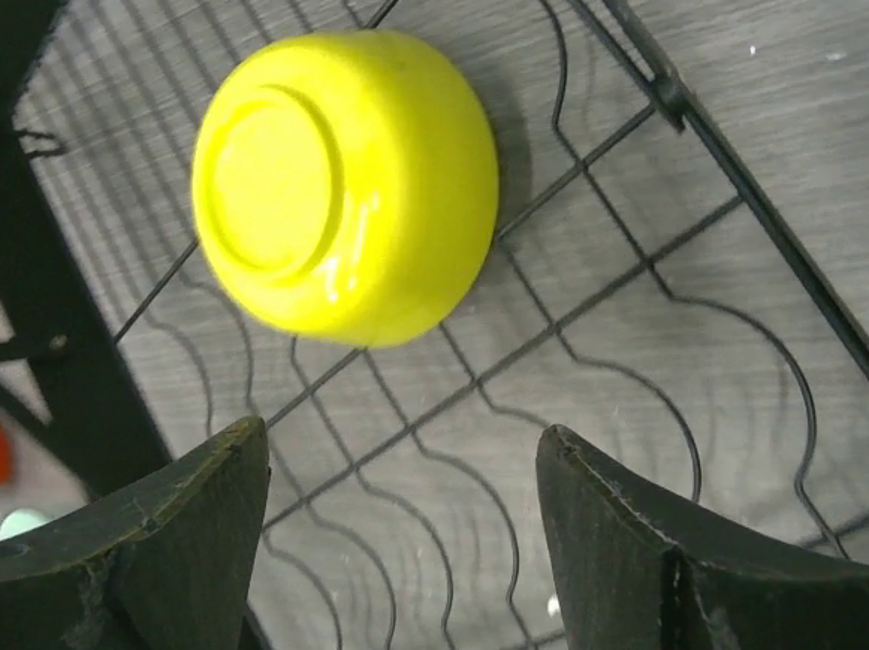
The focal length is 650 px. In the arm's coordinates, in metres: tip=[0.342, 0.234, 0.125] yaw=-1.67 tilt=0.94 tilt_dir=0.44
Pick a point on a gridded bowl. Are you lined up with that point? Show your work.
Gridded bowl: pixel (344, 159)
Going straight down, the gripper lands at: (548, 391)
Error right in the picture ≈ -0.038 m
Error up in the picture ≈ 0.071 m
Picture right, in the arm's axes = (cos(yaw), sin(yaw)) = (cos(-1.67), sin(-1.67)) = (-0.099, -0.995)
Picture up, in the arm's axes = (-sin(yaw), cos(yaw)) = (0.995, -0.099)
Move = error right · picture right + error up · picture up = -0.038 · (-0.099, -0.995) + 0.071 · (0.995, -0.099) = (0.074, 0.031) m
Target = tip + move = (0.342, 0.234) + (0.074, 0.031) = (0.416, 0.265) m
Distance to move = √(0.074² + 0.031²) = 0.080 m
Lined up (within 0.02 m)? 0.080 ≥ 0.02, so no
